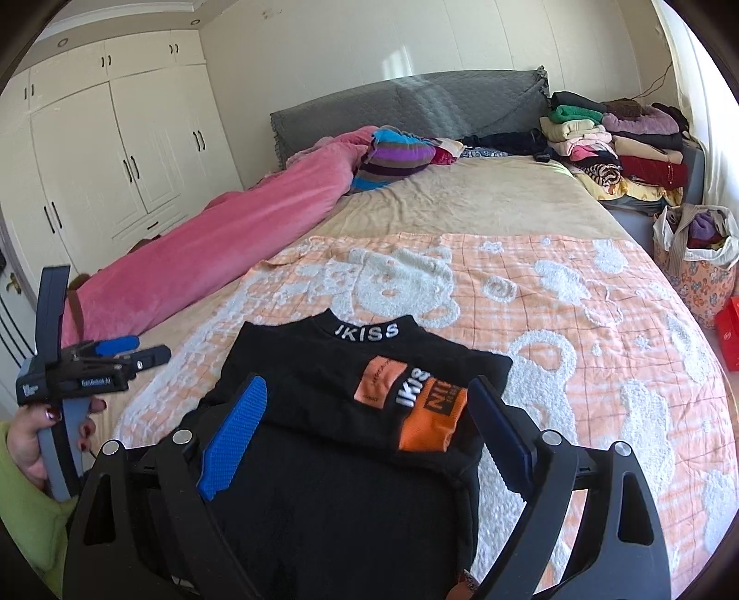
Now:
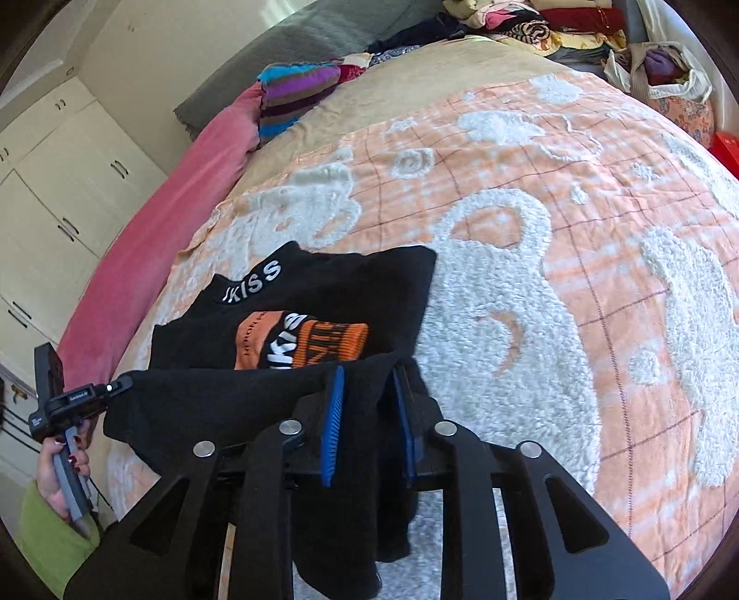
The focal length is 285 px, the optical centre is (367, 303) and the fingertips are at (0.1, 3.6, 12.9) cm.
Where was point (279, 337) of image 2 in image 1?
[408, 381]
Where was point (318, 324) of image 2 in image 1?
[439, 381]
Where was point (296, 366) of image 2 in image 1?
[418, 403]
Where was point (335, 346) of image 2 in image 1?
[451, 398]
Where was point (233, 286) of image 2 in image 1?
[347, 326]
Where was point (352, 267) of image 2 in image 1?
[460, 354]
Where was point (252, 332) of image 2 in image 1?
[383, 371]
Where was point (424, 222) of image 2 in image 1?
[504, 339]
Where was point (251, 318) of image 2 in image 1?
[379, 360]
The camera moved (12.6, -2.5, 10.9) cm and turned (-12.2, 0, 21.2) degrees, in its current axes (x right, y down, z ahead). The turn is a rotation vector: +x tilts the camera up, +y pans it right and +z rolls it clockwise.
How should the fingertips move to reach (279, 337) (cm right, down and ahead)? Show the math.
Match in image 1: (408, 381)
Lens distortion: small
Without the rotation = (408, 381) rotated by (12.2, 0, -21.2) degrees = (421, 300)
Parallax in x = 421 − 279 = 142 px
Pixels from centre = 421 − 367 = 54 px
Depth = (focal length × move right − pixels from centre × move ahead) ÷ parallax = (285 × 12.6 − 54 × 10.9) ÷ 142 = (3591 − 588.6) ÷ 142 = 3002.4 ÷ 142 = 21.1 cm
Right of the camera ≈ -6.7 cm
Down from the camera ≈ 2.6 cm
Offset = (right, down, depth) − fingertips = (-6.7, 2.6, 21.1) − (0.1, 3.6, 12.9) = (-6.8, -1.0, 8.2) cm
If I closed now, would that point be between the fingertips? no
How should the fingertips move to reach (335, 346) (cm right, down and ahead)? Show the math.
Match in image 1: (451, 398)
Lens distortion: too large to triangulate
Depth ≈ 17.5 cm
Right of the camera = (x − centre x) × depth ÷ focal length = (335 − 367) × 17.5 ÷ 285 = -2.0 cm
Down from the camera = (y − centre y) × depth ÷ focal length = (346 − 303) × 17.5 ÷ 285 = 2.6 cm
Offset = (right, down, depth) − fingertips = (-2.0, 2.6, 17.5) − (0.1, 3.6, 12.9) = (-2.1, -1.0, 4.6) cm
If I closed now, would that point be between the fingertips? no
